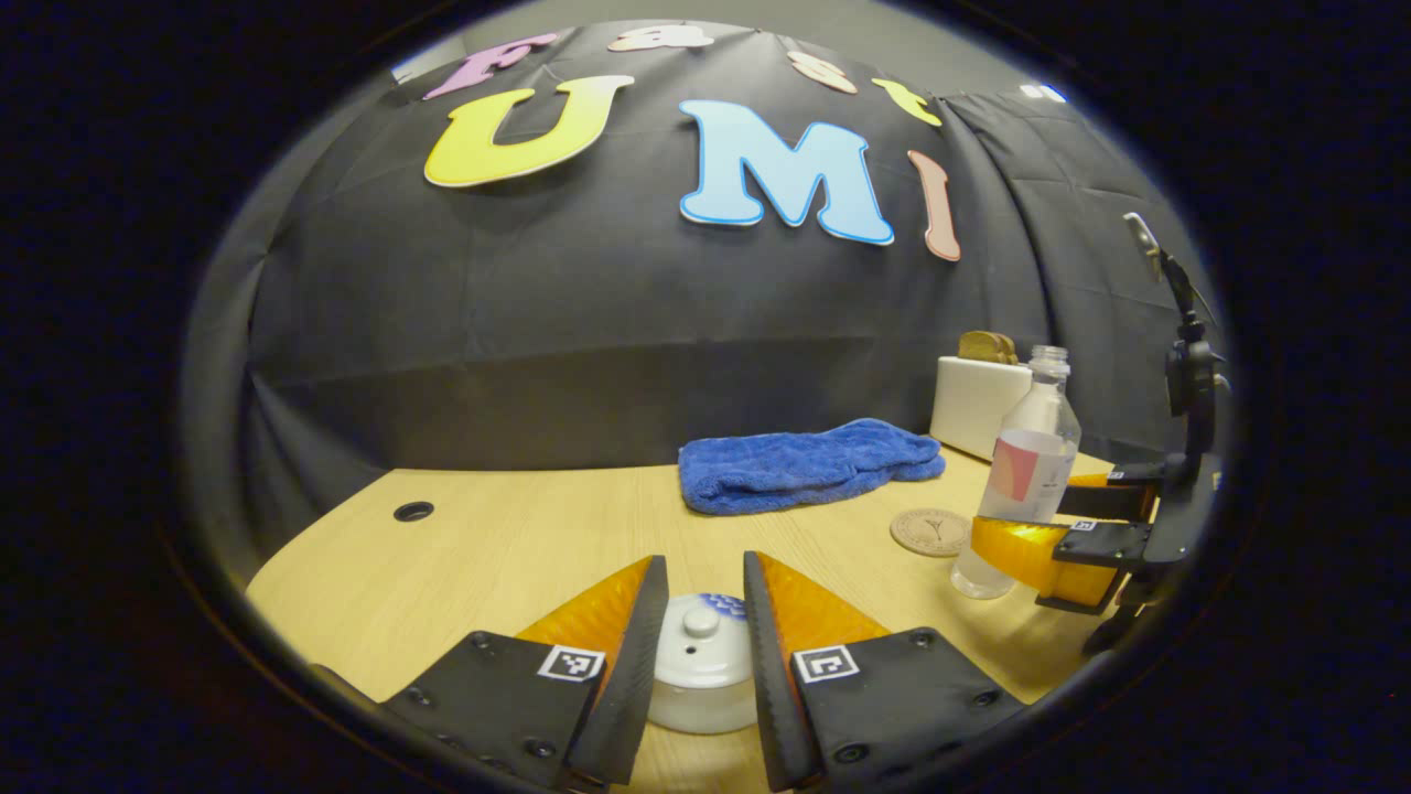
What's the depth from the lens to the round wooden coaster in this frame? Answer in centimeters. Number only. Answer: 27.6
